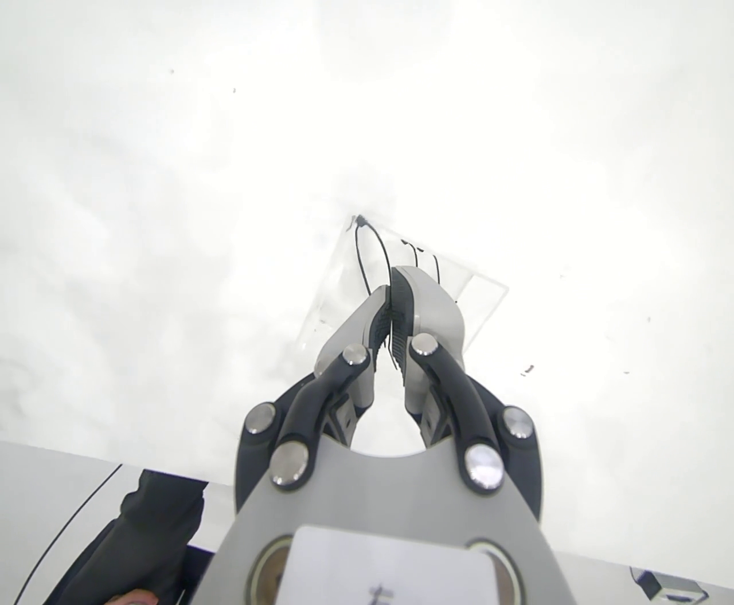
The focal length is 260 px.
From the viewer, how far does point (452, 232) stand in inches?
6.51

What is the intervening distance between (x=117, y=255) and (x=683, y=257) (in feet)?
1.24

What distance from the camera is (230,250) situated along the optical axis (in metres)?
0.17

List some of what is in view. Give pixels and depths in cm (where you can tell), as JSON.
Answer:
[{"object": "clear sheet", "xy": [481, 291]}, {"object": "black zip tie", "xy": [356, 252]}, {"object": "counter", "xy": [171, 171], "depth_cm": 15.5}]

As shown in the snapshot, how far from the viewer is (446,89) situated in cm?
13.9

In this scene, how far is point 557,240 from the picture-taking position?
0.545 ft

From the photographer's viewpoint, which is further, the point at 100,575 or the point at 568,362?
the point at 100,575

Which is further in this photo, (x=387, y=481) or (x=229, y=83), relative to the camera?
(x=229, y=83)

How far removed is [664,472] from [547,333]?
201 millimetres

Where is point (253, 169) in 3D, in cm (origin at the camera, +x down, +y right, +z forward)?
(-6.9, -8.2, 15.4)

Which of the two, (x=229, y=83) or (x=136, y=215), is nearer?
(x=229, y=83)

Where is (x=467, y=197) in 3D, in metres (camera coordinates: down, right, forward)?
(-0.053, 0.049, 0.158)

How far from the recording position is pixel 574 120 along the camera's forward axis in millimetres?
144

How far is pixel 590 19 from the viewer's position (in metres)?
0.13

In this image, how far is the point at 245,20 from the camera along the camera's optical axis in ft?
0.43

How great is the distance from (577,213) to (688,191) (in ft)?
0.22

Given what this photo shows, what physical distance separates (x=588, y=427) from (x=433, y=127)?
0.878ft

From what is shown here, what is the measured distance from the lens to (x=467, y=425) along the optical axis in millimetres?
65
